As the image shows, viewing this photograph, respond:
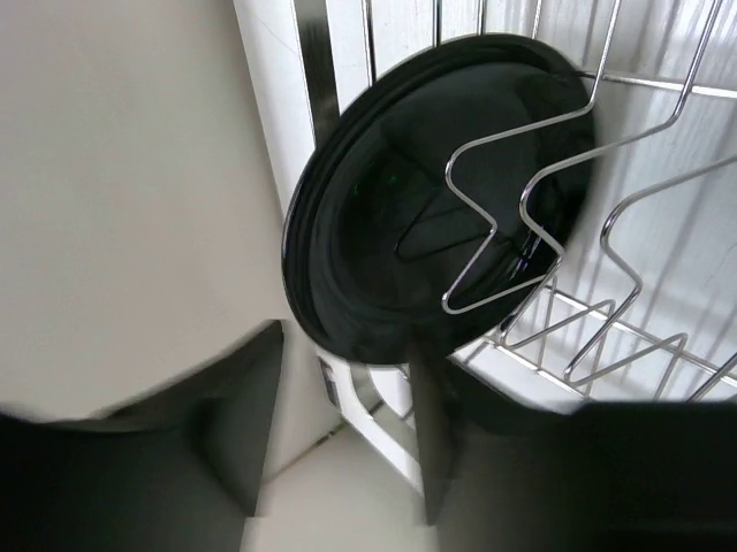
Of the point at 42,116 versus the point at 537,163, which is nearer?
the point at 537,163

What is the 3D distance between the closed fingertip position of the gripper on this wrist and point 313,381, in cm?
58.1

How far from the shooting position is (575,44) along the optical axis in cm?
19.4

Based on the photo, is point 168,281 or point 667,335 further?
point 168,281

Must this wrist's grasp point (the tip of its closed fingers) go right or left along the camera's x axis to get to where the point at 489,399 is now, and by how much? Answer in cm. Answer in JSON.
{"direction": "right", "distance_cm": 2.9}

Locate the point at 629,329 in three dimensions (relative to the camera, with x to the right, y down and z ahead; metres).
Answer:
(0.144, 0.026, 0.239)

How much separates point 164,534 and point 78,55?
1.330 ft

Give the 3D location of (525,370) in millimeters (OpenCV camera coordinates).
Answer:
(118, 64, 320)

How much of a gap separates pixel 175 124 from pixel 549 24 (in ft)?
1.12

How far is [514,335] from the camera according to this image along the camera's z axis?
0.31 m

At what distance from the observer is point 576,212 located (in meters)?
0.20

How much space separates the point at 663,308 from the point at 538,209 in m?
0.09

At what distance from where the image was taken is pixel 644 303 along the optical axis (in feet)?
0.74

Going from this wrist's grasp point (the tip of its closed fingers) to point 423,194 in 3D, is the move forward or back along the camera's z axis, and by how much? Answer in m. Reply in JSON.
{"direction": "forward", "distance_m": 0.020}

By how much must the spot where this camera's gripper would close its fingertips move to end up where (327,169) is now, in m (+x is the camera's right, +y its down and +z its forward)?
(-0.005, -0.053, -0.002)

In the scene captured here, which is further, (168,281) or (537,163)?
(168,281)

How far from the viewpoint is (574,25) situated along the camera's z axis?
19.1 centimetres

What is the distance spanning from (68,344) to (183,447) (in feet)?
1.49

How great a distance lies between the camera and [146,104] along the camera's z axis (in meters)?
0.40

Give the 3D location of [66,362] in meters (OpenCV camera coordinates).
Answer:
(-0.293, 0.082, 0.447)

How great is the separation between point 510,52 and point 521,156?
0.04m

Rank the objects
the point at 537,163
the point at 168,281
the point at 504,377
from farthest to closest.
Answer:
1. the point at 168,281
2. the point at 504,377
3. the point at 537,163

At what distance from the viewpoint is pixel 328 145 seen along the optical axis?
0.14m

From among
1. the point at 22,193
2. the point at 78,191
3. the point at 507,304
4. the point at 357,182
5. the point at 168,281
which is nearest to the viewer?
the point at 357,182

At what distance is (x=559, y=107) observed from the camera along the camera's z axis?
168 mm

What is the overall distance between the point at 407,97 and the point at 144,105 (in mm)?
340

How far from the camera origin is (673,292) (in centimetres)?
21.1
